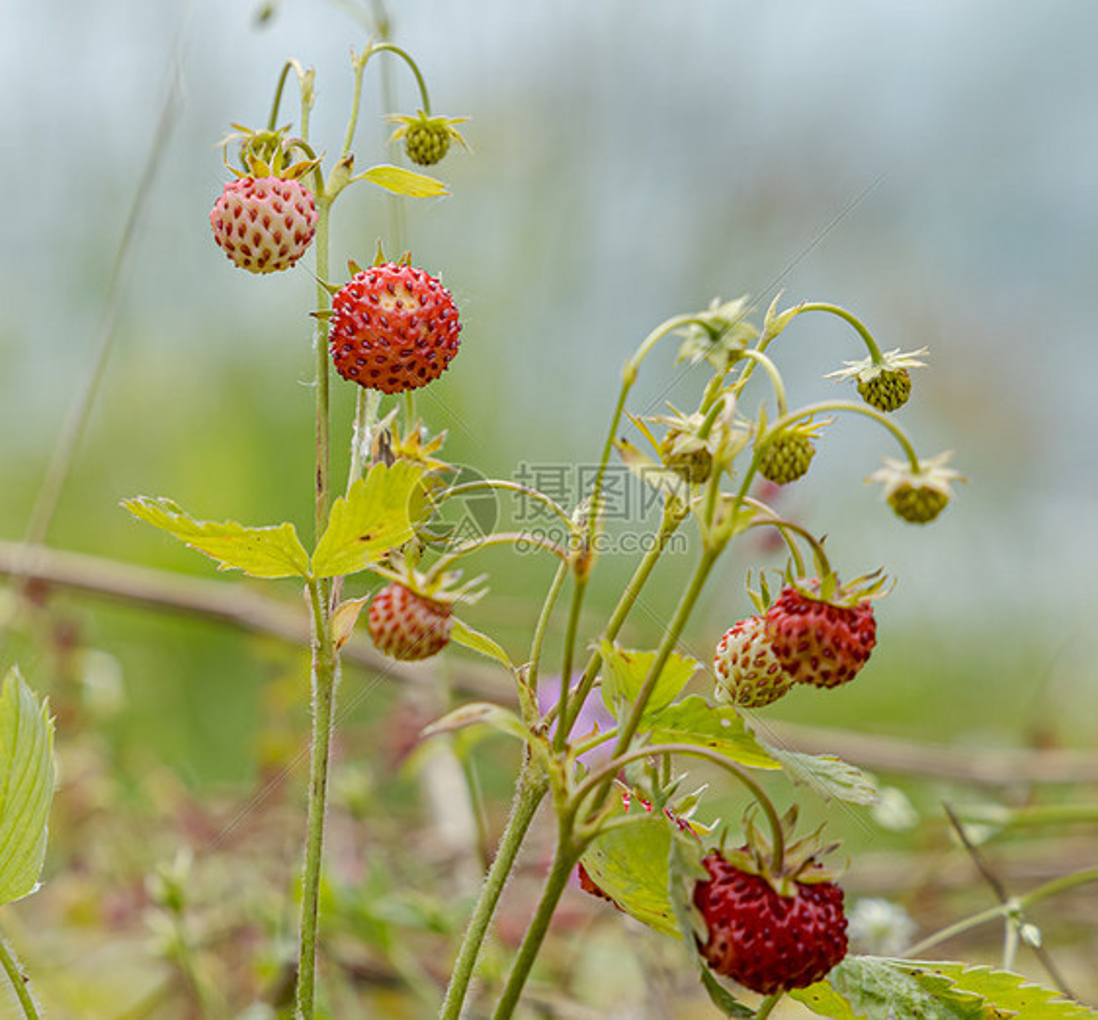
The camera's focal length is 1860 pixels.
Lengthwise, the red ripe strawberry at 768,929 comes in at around 13 mm.
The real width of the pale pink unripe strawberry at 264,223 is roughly 9 mm.
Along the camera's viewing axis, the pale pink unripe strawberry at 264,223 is 176 mm out.
